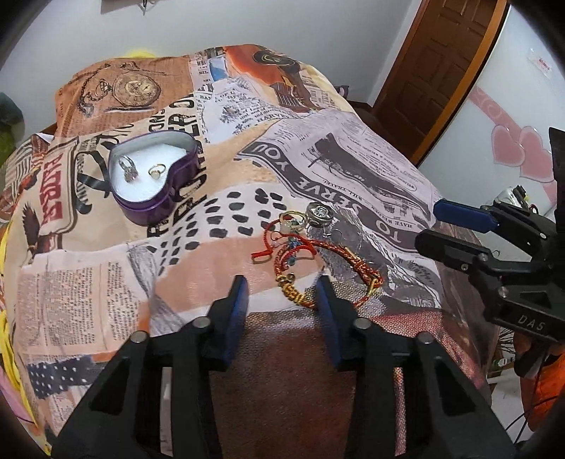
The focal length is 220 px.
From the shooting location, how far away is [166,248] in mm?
156

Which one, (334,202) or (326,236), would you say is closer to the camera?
(326,236)

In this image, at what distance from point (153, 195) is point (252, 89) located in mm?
332

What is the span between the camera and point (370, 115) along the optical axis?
1.89m

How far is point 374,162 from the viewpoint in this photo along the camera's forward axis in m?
0.29

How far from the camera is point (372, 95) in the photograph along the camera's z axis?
1807 millimetres

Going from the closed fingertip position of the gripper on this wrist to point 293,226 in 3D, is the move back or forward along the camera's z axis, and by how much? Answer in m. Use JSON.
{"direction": "forward", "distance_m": 0.030}

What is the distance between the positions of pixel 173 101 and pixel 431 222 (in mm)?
561

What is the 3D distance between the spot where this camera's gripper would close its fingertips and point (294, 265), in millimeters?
15

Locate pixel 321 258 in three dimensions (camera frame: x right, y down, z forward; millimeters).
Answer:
(26, 21, 145)

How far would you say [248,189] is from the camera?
169 mm

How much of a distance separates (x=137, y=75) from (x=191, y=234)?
54.3 centimetres

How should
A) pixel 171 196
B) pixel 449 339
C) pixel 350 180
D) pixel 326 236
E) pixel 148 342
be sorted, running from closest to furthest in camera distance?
pixel 148 342, pixel 449 339, pixel 326 236, pixel 171 196, pixel 350 180

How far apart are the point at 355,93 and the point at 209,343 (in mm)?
2286

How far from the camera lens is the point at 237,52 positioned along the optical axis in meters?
0.53

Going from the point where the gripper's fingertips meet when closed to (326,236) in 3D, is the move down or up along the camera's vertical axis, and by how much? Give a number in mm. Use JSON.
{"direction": "up", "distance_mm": 28}

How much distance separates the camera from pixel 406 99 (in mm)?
1471

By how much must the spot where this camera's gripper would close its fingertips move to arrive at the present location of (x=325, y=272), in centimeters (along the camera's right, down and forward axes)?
(2.8, -0.5, 0.6)

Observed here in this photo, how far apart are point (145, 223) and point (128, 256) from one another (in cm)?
3.7

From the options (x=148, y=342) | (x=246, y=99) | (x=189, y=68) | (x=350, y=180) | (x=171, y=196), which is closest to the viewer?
(x=148, y=342)

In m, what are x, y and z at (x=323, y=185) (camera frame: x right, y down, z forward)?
(0.039, -0.040, 0.201)

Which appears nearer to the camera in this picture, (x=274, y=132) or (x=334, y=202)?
(x=334, y=202)

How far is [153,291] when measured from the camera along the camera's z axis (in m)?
0.12

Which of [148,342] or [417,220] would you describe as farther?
[417,220]

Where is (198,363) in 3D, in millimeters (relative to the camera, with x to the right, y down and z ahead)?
(-27, 44, 56)

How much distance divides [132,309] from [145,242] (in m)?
0.06

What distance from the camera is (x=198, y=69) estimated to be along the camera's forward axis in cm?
50.5
